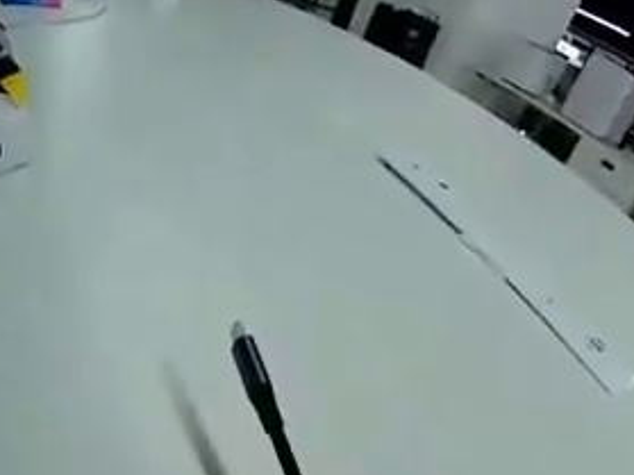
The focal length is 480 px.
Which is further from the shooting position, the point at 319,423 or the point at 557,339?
the point at 557,339

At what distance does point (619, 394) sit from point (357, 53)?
3.145ft

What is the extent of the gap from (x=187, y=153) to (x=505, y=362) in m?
0.25

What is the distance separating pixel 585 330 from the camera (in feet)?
1.03

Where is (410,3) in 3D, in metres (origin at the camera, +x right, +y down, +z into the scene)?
(0.620, -1.623, 2.977)

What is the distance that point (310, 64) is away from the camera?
0.74 metres

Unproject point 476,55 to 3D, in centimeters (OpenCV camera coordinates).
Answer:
(100.7, -120.6, 284.5)

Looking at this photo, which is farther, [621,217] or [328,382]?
[621,217]

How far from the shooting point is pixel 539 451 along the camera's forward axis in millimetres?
198

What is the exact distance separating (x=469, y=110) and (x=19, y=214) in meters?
0.88

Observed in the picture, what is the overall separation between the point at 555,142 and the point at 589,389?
3.01 m

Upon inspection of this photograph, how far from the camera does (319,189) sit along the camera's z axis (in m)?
0.35

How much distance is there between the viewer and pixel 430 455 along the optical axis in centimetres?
17.6

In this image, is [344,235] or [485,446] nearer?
[485,446]

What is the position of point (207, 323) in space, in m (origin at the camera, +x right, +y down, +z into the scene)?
(-0.046, 0.036, 0.199)

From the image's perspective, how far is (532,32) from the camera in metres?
2.94

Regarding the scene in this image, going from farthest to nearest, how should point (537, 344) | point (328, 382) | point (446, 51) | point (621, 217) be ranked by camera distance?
point (446, 51) > point (621, 217) > point (537, 344) > point (328, 382)

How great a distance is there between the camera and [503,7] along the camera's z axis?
2716 millimetres

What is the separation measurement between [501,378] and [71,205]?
9.82 inches

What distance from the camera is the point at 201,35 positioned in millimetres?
718

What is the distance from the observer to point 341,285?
0.841 feet

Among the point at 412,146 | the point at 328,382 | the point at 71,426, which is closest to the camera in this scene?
the point at 71,426

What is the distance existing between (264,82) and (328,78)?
16.2 cm
